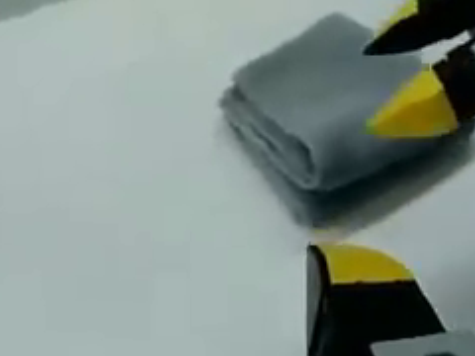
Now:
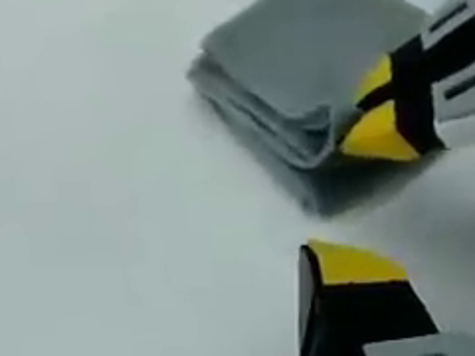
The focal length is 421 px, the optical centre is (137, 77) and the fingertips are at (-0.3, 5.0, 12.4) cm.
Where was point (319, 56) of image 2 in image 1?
[339, 93]
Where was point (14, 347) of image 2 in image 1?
out of view
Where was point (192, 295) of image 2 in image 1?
[203, 322]
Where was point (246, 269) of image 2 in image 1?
[257, 298]
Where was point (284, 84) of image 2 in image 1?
[302, 114]
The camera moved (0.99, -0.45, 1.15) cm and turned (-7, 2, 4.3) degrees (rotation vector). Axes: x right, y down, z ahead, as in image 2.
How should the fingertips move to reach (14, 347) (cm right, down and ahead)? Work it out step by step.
Match in image 1: out of view, so can't triangulate
Estimated depth ≈ 20.9 cm
Right of the camera ≈ -7.5 cm
Down from the camera ≈ 16.4 cm
From the fingertips = (right, down, depth) - fingertips = (-7.5, 16.4, 20.9) - (-0.3, 5.0, 12.4) = (-7.2, 11.4, 8.5) cm
Between the fingers? no
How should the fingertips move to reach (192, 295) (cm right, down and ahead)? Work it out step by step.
Match in image 1: (203, 322)
Lens distortion: too large to triangulate
Estimated depth ≈ 20.9 cm
Right of the camera ≈ 3.1 cm
Down from the camera ≈ 12.1 cm
From the fingertips = (right, down, depth) - fingertips = (3.1, 12.1, 20.9) - (-0.3, 5.0, 12.4) = (3.4, 7.1, 8.5) cm
Between the fingers? no
